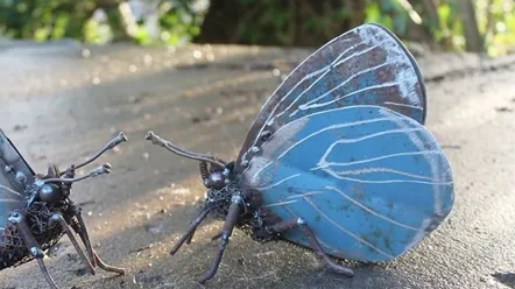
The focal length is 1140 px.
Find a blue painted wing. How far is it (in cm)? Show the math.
Location: (355, 181)
Opposite edges: (248, 167), (453, 195)
Size in the image = sqrt((453 - 248)^2 + (195 - 167)^2) = 207 px
True size ≈ 15.6 cm
Depth = focal length * true size / size in the image = 1140 * 15.6 / 207 = 85.9 cm
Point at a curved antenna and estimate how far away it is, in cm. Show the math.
Location: (182, 150)
Opposite edges: (146, 136), (224, 166)
Size in the image = sqrt((224 - 146)^2 + (166 - 136)^2) = 84 px
True size ≈ 6.3 cm
Depth = focal length * true size / size in the image = 1140 * 6.3 / 84 = 85.5 cm
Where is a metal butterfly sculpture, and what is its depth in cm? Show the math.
Location: (333, 157)
Opposite edges: (170, 253), (424, 101)
Size in the image = sqrt((424 - 170)^2 + (253 - 101)^2) = 296 px
True size ≈ 22.4 cm
Depth = focal length * true size / size in the image = 1140 * 22.4 / 296 = 86.3 cm
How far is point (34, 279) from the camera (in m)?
0.91
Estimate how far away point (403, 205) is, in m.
0.84
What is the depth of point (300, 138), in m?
0.87
